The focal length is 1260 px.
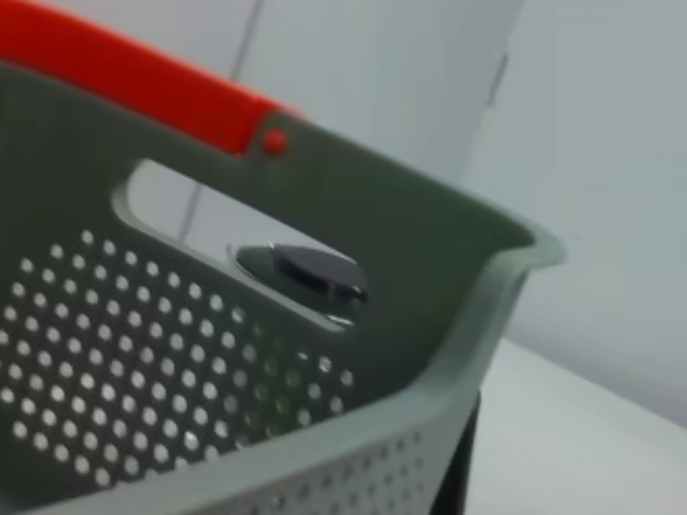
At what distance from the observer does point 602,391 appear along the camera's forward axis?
96.0 cm

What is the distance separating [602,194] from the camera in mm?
982

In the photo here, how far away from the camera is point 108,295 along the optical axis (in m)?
0.478

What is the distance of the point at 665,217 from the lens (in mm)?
962

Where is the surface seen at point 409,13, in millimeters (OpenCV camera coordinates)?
(43, -160, 819)

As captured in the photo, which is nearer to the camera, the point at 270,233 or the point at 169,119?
the point at 169,119

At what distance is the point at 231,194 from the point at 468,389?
0.454ft

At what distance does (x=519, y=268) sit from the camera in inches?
12.80

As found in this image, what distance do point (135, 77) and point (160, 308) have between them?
0.280 feet

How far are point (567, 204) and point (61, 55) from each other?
593mm

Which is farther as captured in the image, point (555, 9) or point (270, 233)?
point (555, 9)

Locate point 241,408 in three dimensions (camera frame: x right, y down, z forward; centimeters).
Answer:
(-3.6, 5.4, 45.5)

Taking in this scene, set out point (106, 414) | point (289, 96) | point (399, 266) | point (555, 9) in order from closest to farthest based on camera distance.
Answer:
point (399, 266) < point (106, 414) < point (289, 96) < point (555, 9)

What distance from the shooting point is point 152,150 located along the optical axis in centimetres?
46.7

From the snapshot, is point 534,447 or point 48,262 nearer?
point 48,262

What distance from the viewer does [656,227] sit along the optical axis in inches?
38.00

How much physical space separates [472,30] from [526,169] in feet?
0.472

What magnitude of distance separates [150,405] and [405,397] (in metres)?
0.187

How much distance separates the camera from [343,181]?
43.0 centimetres

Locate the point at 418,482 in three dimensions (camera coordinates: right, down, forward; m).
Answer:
(0.021, 0.063, 0.356)

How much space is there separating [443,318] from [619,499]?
39.1 centimetres

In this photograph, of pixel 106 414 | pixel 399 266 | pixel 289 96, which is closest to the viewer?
pixel 399 266

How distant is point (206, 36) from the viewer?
63.8 centimetres
